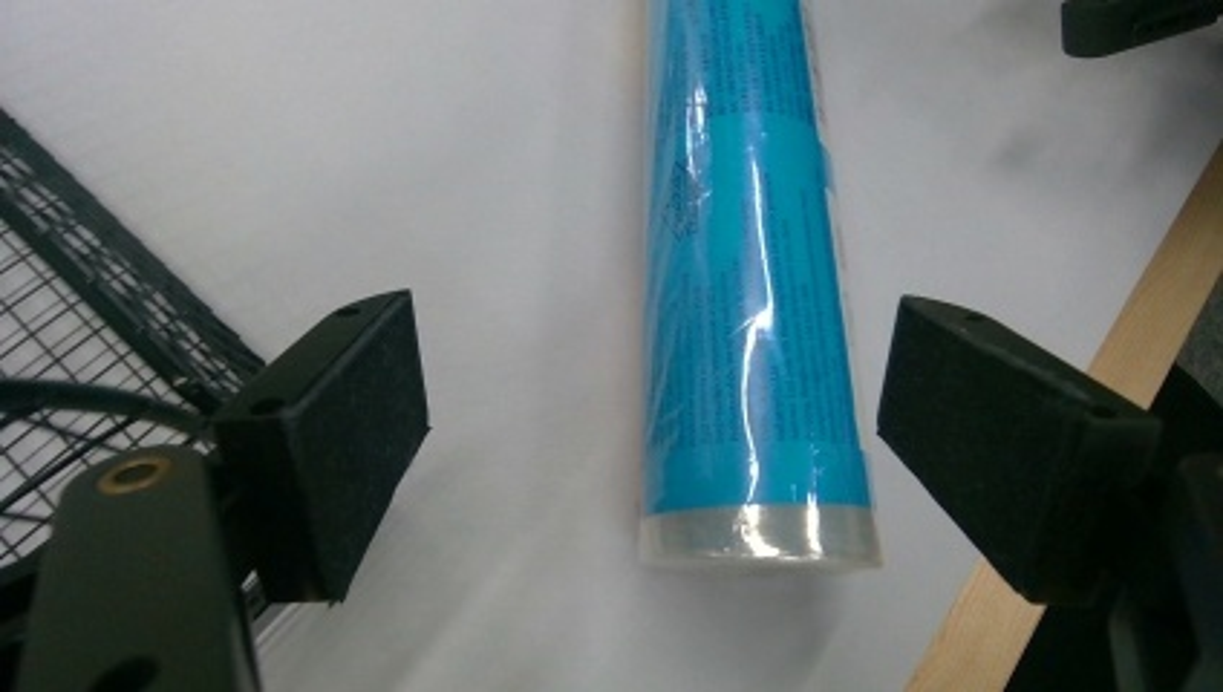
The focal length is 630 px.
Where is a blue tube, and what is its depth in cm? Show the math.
Position in the image: (751, 289)
Opposite edges: (647, 284), (837, 284)
Span in pixels = 837 − 647 = 190 px
Physical span ≈ 5.1 cm
Distance = focal length × physical span ÷ span in pixels = 630 × 5.1 ÷ 190 = 16.9 cm
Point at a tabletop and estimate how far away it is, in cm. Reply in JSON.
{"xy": [1152, 333], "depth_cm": 22.9}
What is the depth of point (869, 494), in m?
0.149
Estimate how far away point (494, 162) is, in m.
0.233
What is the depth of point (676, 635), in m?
0.185
